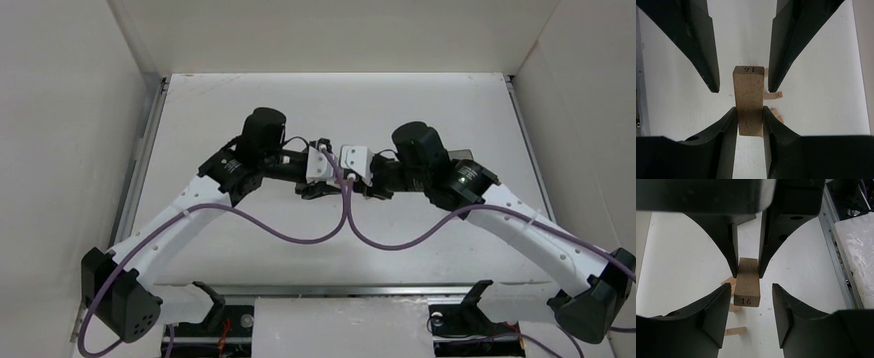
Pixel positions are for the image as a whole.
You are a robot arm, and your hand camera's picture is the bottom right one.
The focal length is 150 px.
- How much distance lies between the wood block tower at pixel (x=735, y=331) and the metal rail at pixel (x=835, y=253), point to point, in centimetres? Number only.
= 31.7
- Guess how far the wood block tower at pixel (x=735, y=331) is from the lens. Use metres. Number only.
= 0.332
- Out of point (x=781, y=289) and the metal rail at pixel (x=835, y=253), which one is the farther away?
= metal rail at pixel (x=835, y=253)
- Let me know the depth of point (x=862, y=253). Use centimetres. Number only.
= 35.2
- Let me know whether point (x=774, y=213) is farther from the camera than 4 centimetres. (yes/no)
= Yes
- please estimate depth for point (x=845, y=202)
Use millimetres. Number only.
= 406
